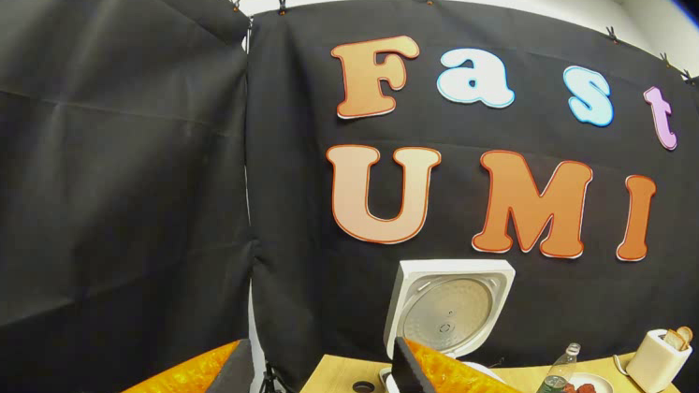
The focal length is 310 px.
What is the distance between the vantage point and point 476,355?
0.73 m

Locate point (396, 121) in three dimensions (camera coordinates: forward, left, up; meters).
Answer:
(0.828, -0.136, 0.246)

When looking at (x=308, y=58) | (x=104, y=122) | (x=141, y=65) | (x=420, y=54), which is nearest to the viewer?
(x=104, y=122)

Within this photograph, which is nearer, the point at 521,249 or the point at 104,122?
the point at 104,122

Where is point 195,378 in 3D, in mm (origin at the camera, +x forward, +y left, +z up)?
(88, 62, -83)

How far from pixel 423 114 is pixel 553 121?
39.9cm

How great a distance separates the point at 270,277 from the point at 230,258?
0.17 metres

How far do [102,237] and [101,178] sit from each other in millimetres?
130

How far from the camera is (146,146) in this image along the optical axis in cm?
54.1

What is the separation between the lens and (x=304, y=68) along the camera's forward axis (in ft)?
2.99

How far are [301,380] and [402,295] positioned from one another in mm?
833

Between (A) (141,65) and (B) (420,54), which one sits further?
(B) (420,54)

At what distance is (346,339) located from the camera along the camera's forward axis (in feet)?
2.97

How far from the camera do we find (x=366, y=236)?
856 millimetres

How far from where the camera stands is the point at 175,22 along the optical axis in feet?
1.85

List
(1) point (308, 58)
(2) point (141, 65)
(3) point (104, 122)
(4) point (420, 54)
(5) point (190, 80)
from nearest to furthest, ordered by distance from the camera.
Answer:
1. (3) point (104, 122)
2. (2) point (141, 65)
3. (5) point (190, 80)
4. (4) point (420, 54)
5. (1) point (308, 58)

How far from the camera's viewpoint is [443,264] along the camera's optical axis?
475 millimetres

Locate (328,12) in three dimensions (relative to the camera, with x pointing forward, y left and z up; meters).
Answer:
(0.884, 0.054, 0.754)

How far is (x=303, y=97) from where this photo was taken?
0.93 metres

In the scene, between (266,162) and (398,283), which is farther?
(266,162)

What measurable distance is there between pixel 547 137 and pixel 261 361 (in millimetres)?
1310

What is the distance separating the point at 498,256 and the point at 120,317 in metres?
0.94

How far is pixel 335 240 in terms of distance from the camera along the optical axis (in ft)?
2.96
